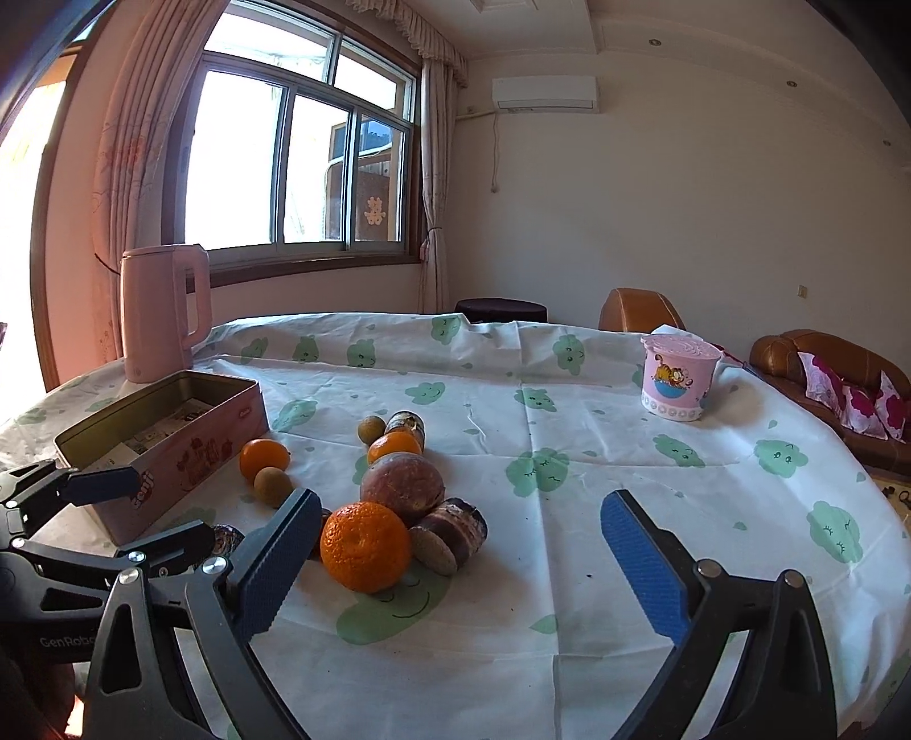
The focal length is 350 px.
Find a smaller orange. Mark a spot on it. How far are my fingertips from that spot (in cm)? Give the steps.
Where the fingertips would meet: pixel (462, 488), depth: about 12.9 cm
Smaller orange: pixel (397, 440), depth: about 24.4 cm
Ahead = object depth - fingertip depth = 24.4 - 12.9 = 11.5 cm
Right of the fingertips: about -4.5 cm
Down from the fingertips: about -0.2 cm
Distance = sqrt(ahead^2 + right^2 + down^2) = sqrt(11.5^2 + (-4.5)^2 + (-0.2)^2) = 12.4 cm
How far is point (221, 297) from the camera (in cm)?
112.4
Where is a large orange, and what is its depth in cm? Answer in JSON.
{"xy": [365, 543], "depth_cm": 14.6}
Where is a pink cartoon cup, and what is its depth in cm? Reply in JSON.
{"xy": [678, 373], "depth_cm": 33.4}
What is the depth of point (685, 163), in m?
1.677
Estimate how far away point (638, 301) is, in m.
1.306
